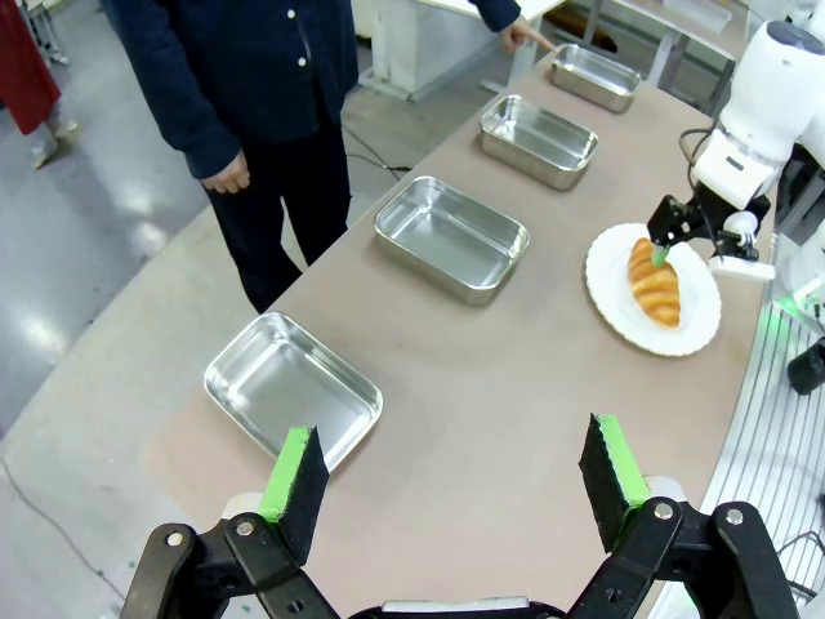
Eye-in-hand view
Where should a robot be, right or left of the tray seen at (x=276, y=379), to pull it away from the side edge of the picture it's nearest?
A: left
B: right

B

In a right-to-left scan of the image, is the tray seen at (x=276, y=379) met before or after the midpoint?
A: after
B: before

A

